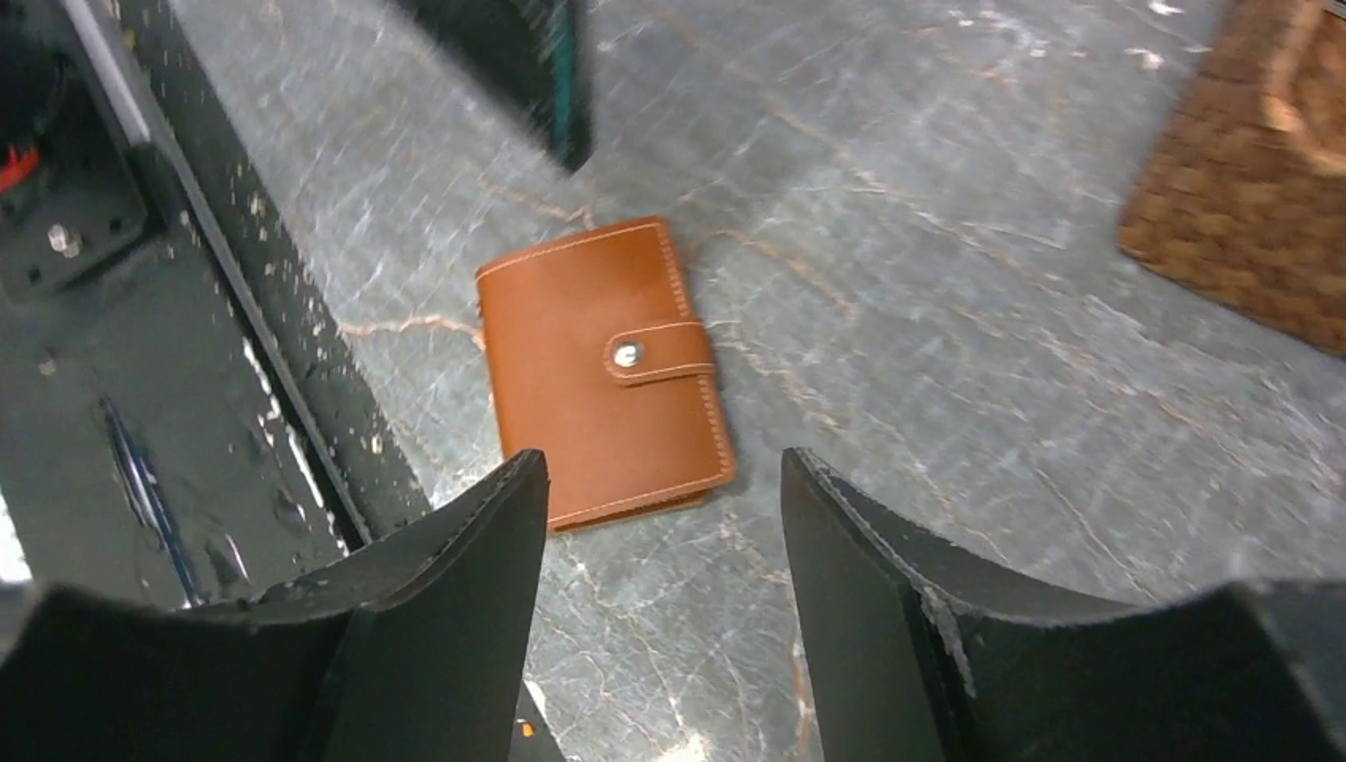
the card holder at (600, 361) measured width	0.081m.
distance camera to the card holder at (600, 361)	0.246m.
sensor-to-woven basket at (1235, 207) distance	0.201m.
